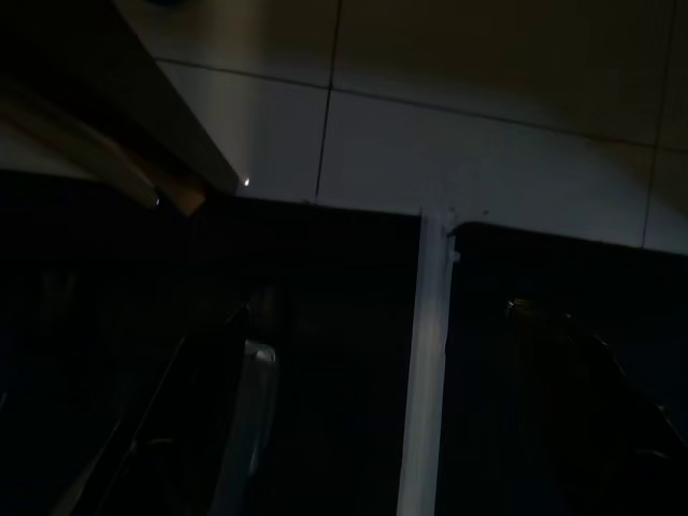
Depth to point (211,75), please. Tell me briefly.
Looks like 67.0 centimetres.
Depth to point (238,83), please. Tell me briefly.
Looks like 67.6 centimetres.
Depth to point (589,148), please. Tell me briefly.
Looks like 81.2 centimetres.
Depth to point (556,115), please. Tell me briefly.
Looks like 80.6 centimetres.
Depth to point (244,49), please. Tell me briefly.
Looks like 67.7 centimetres.
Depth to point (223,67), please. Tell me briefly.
Looks like 67.0 centimetres.
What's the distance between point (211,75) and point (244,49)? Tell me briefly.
Around 6.7 centimetres.
